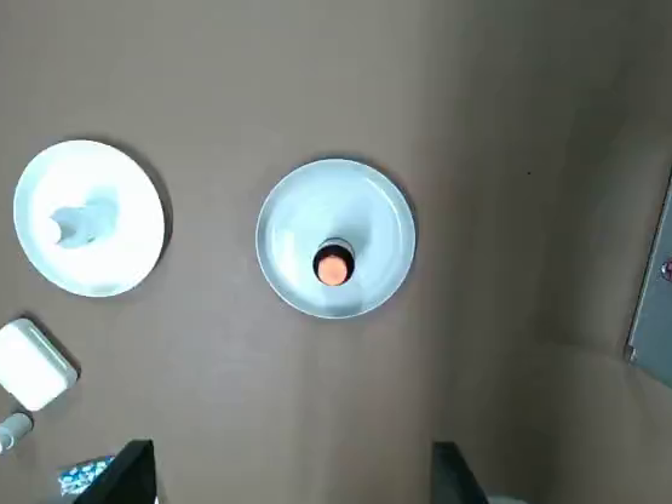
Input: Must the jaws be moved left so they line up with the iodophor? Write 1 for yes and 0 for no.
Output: 0
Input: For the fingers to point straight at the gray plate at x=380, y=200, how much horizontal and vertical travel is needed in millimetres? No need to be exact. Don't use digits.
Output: right seventy-one millimetres, then up one hundred thirteen millimetres
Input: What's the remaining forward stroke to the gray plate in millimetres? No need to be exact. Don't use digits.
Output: four hundred eight millimetres
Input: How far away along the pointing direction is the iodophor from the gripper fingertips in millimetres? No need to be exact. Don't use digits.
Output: three hundred twenty millimetres
